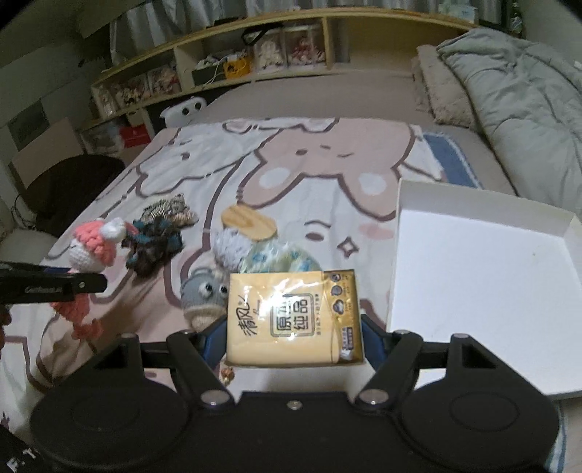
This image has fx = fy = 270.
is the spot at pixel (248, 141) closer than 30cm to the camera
No
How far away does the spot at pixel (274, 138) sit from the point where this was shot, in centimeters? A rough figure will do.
Approx. 56cm
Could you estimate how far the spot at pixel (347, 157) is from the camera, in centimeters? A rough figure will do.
Approx. 48cm
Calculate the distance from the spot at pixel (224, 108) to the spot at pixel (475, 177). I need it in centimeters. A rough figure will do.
Approx. 77cm
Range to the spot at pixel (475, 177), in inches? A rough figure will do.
Approx. 16in
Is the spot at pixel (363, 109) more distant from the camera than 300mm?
Yes
